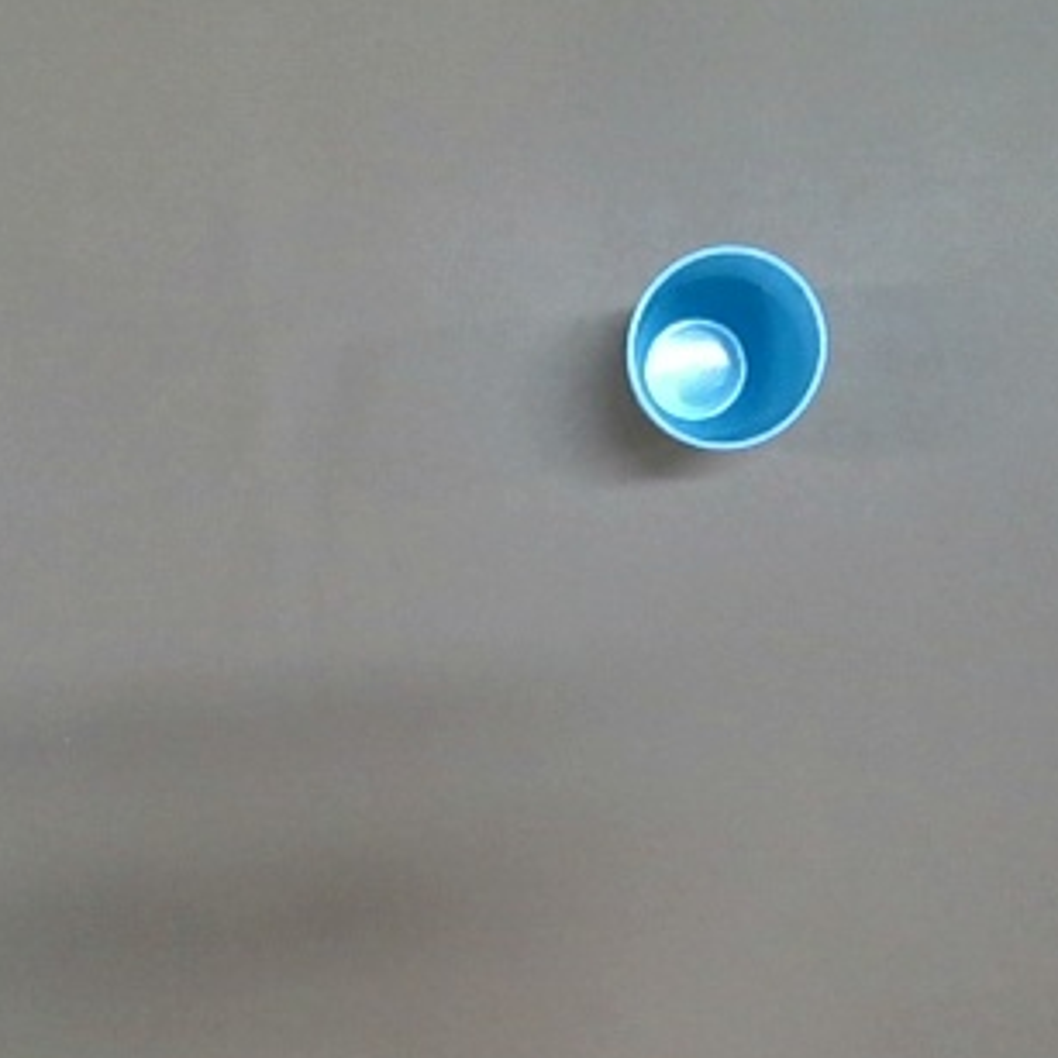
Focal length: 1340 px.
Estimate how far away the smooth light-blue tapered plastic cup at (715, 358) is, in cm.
61.7
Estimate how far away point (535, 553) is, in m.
0.65
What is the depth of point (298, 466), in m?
0.65
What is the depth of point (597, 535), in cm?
64.7
